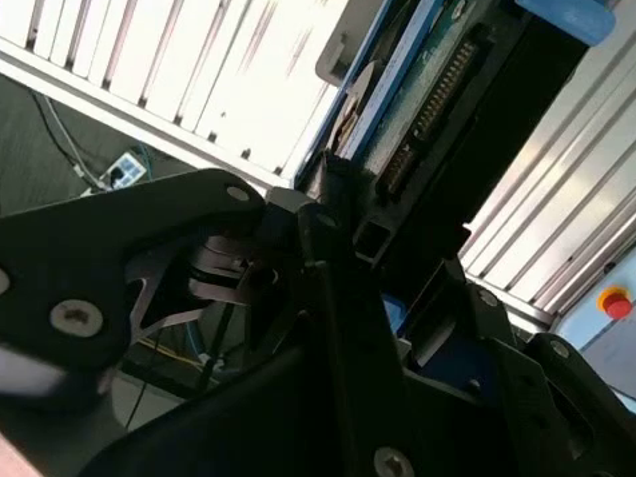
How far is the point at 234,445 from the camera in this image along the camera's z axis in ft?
0.22

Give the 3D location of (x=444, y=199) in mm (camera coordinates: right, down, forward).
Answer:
(30, -9, 125)

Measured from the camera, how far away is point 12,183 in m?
1.59

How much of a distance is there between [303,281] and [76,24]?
544 mm

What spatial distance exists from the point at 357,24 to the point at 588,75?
0.24 m

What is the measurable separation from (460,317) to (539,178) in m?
0.51

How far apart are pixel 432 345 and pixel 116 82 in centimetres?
53.2

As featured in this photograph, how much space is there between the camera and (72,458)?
0.06 metres

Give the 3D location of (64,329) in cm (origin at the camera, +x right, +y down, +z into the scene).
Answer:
(-3.2, 1.2, 6.8)

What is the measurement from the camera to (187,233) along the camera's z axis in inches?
3.78

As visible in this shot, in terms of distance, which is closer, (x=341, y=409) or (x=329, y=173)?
(x=341, y=409)

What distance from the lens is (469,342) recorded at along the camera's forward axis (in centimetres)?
10.9

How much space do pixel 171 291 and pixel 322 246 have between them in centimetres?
3.1

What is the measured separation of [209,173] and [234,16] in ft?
1.50

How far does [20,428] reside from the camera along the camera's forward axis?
0.07 m

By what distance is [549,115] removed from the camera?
54.1 cm

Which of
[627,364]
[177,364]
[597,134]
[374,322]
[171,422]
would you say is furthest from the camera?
[177,364]

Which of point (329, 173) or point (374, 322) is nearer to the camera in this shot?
point (374, 322)

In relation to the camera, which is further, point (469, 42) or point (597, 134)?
point (597, 134)

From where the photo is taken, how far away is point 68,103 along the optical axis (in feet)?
1.89

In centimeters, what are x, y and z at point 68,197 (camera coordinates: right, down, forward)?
(-73.5, -12.2, 160.1)

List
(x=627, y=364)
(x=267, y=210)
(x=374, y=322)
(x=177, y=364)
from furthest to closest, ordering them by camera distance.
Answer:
(x=177, y=364) > (x=627, y=364) > (x=267, y=210) > (x=374, y=322)

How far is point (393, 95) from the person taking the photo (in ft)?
0.56
